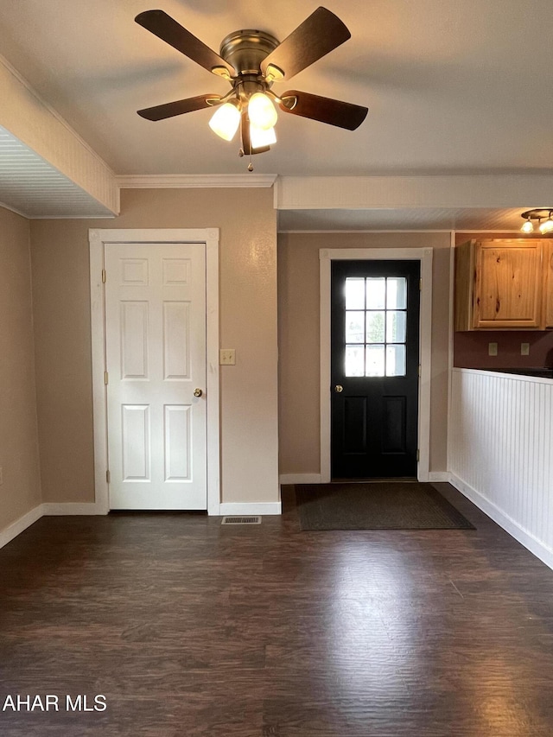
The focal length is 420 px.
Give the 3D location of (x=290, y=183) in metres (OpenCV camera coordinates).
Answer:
(0.10, -1.34, 3.05)

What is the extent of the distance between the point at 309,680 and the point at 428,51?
2567 mm

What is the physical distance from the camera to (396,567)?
8.11 feet

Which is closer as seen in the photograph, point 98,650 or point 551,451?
point 98,650

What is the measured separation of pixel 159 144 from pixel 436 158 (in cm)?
176

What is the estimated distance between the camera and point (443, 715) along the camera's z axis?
1.51 m

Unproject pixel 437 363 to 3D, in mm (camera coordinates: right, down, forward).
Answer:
(1492, -48, 3893)

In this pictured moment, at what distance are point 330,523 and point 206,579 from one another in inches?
41.0

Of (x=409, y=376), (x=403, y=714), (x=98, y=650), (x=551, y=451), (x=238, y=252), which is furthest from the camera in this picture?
(x=409, y=376)

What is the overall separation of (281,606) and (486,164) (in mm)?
3033

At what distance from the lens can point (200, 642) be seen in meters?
1.87

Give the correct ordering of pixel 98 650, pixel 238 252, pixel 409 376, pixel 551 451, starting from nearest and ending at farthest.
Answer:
pixel 98 650
pixel 551 451
pixel 238 252
pixel 409 376

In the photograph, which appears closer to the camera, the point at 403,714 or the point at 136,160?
the point at 403,714

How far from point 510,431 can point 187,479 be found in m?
2.37

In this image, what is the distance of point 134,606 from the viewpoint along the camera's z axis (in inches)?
83.8

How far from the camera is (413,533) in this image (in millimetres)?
2896

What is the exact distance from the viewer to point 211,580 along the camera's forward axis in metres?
2.35

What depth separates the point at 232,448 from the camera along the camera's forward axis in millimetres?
3182

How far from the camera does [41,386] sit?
10.5 feet

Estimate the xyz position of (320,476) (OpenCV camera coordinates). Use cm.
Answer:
(41, 101, 392)

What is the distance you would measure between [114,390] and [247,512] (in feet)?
4.51

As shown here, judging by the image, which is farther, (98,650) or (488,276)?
(488,276)

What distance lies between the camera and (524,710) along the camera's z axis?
5.05ft
